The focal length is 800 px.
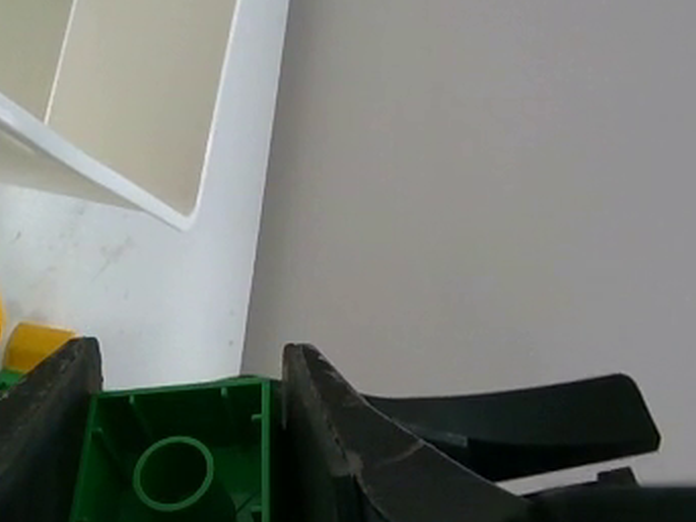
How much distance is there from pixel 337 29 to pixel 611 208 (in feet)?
1.00

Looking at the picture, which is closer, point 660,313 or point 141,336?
point 141,336

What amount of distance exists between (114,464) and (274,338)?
672 mm

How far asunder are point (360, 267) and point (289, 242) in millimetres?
75

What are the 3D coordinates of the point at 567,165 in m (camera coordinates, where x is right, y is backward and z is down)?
(0.196, -0.755, -0.086)

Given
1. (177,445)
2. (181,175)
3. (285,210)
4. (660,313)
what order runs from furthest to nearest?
(285,210)
(660,313)
(181,175)
(177,445)

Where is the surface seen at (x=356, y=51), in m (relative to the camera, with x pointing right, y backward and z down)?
(0.006, -0.785, -0.203)

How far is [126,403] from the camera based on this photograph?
0.13m

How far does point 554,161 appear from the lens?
2.483ft

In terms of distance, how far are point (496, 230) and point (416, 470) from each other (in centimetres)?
69.4

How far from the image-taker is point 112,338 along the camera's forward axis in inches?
18.81

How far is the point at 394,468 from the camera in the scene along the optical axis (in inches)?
3.39

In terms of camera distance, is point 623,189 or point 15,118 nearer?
point 15,118

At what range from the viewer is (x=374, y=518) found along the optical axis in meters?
0.07

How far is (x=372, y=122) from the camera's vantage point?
78.3 cm

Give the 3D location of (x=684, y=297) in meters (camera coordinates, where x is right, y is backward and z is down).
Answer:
(0.292, -0.741, 0.033)

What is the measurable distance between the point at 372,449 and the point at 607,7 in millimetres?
738

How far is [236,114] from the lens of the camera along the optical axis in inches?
25.68

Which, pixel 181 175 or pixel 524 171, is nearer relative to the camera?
pixel 181 175

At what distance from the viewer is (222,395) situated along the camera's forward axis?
0.13 metres

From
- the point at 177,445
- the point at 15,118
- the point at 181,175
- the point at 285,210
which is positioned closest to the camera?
the point at 177,445

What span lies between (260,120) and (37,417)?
2.100ft

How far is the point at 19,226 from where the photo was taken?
0.36m
